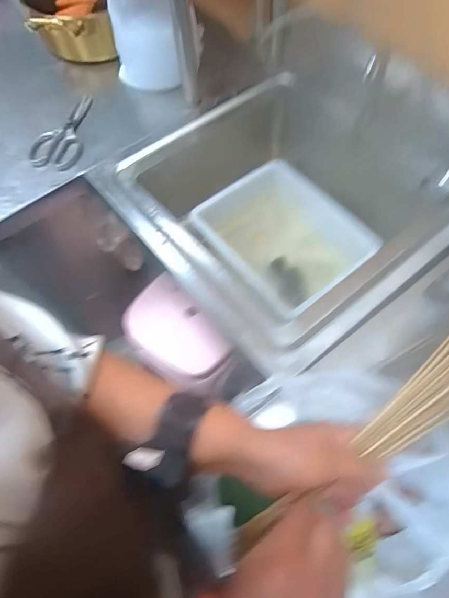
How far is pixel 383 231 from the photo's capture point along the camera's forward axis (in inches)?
31.79

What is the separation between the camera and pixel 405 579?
0.33 metres

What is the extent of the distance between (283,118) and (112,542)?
90.1cm

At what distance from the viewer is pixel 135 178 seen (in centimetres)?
78.0

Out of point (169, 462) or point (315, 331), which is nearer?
point (169, 462)

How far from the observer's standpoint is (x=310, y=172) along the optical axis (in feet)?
2.91

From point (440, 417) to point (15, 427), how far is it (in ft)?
1.02

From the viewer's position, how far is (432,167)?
724 millimetres

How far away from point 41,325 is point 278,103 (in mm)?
802

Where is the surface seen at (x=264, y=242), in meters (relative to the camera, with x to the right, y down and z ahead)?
(0.105, -0.137, 0.931)

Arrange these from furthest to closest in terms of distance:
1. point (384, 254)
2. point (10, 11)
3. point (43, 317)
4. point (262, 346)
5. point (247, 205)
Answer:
1. point (10, 11)
2. point (247, 205)
3. point (384, 254)
4. point (262, 346)
5. point (43, 317)

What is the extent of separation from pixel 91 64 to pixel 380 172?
759 mm

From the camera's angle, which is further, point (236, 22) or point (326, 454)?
point (236, 22)

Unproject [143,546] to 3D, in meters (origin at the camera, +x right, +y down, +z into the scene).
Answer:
(-0.091, 0.281, 0.387)

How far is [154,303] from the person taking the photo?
99.1 centimetres

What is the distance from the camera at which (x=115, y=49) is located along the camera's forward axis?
0.94 m

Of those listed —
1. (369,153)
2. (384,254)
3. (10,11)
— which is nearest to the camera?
(384,254)

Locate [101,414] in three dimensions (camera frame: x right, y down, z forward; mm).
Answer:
(-102, 98, 300)

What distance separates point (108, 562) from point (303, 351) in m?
0.37

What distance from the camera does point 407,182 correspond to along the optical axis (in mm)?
761

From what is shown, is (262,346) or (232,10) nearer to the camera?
(262,346)

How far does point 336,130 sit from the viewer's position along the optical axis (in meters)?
0.83

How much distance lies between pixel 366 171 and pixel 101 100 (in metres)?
0.64
